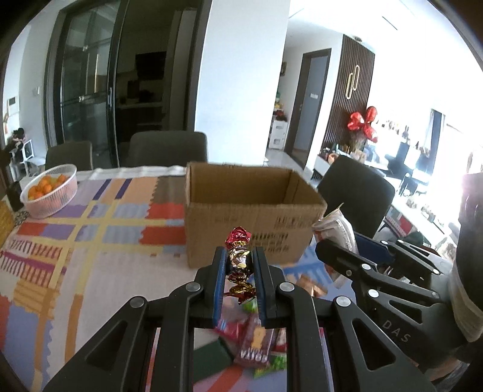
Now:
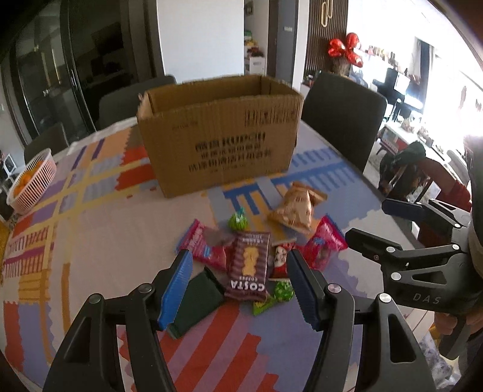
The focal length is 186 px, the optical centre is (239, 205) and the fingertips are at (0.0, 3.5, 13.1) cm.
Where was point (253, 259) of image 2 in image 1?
[260, 337]
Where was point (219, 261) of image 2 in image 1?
[232, 334]
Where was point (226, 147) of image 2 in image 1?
[254, 241]
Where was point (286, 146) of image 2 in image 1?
[302, 244]
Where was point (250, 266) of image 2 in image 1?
[258, 341]
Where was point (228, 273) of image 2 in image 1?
[238, 344]
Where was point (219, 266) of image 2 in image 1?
[232, 338]
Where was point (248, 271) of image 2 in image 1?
[256, 345]
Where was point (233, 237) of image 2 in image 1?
[246, 317]
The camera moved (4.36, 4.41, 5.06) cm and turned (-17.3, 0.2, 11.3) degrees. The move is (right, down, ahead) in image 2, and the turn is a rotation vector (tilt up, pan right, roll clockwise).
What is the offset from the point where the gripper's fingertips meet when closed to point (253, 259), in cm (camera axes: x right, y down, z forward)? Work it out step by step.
Match in image 1: (260, 337)
Lens distortion: too large to triangulate
Depth by eye ≈ 21.3 cm
Right of the camera ≈ 1.7 cm
Down from the camera ≈ 6.5 cm
From the fingertips = (right, down, depth) - fingertips = (1.7, 6.5, 21.3) - (0.0, 3.5, 13.1) = (1.7, 3.0, 8.2) cm
Would the fingertips close on that exact spot? no
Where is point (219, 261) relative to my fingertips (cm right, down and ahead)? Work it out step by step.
Match in image 1: (232, 334)
Lens distortion: too large to triangulate
Depth by eye ≈ 21.8 cm
Right of the camera ≈ -2.4 cm
Down from the camera ≈ 6.9 cm
From the fingertips = (right, down, depth) - fingertips = (-2.4, 6.9, 21.8) - (0.0, 3.5, 13.1) = (-2.4, 3.4, 8.7) cm
Would the fingertips close on that exact spot? no
